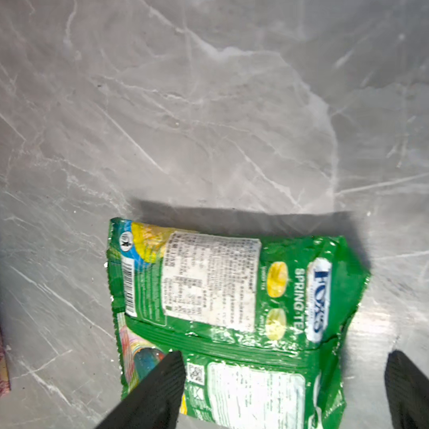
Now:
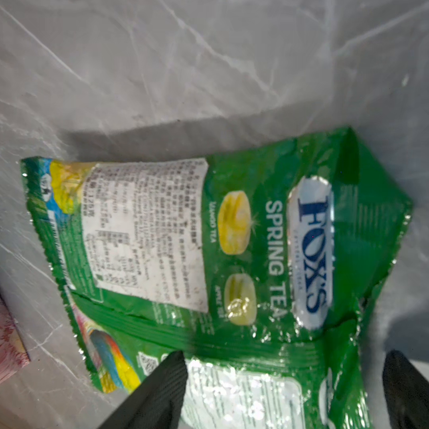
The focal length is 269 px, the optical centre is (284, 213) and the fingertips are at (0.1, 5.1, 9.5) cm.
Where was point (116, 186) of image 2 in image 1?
[195, 249]
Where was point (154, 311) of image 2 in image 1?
[211, 332]
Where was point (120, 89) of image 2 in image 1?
[193, 182]
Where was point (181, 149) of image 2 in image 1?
[231, 225]
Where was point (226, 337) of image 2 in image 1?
[262, 348]
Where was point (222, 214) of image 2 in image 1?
[270, 274]
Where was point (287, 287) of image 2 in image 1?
[304, 317]
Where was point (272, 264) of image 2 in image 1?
[296, 303]
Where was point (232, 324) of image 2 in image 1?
[267, 339]
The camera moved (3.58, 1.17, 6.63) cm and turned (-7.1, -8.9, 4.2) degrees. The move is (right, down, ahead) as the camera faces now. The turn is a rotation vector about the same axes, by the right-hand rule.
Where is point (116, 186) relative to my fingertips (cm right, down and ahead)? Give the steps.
Match in image 1: (195, 249)
Lens distortion: small
With the camera's turn undone = (195, 249) rotated by (7.1, 8.9, -4.2) degrees = (242, 219)
Disparity in x = 242 - 116 = 126 px
Pixels from centre = 242 - 284 = -42 px
Depth = (focal length × move right - pixels from centre × move ahead) / disparity = (269 × 3.58 - (-42) × 6.63) / 126 = (963.02 - (-278.46)) / 126 = 1241.48 / 126 = 9.9 cm
Right of the camera = (x - centre x) × depth / focal length = (116 - 284) × 9.9 / 269 = -6.2 cm
Down from the camera = (y - centre y) × depth / focal length = (186 - 213) × 9.9 / 269 = -1.0 cm
Offset = (right, down, depth) - fingertips = (-6.2, -1.0, 9.9) - (0.1, 5.1, 9.5) = (-6.3, -6.1, 0.4) cm
Between the fingers? no
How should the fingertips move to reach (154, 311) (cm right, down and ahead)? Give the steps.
Match in image 1: (211, 332)
Lens distortion: small
With the camera's turn undone = (211, 332) rotated by (7.1, 8.9, -4.2) degrees = (264, 295)
Disparity in x = 264 - 154 = 110 px
Pixels from centre = 264 - 284 = -20 px
Depth = (focal length × move right - pixels from centre × move ahead) / disparity = (269 × 3.58 - (-20) × 6.63) / 110 = (963.02 - (-132.6)) / 110 = 1095.62 / 110 = 10.0 cm
Right of the camera ≈ -4.8 cm
Down from the camera ≈ 3.4 cm
Offset = (right, down, depth) - fingertips = (-4.8, 3.4, 10.0) - (0.1, 5.1, 9.5) = (-4.9, -1.7, 0.5) cm
Between the fingers? maybe
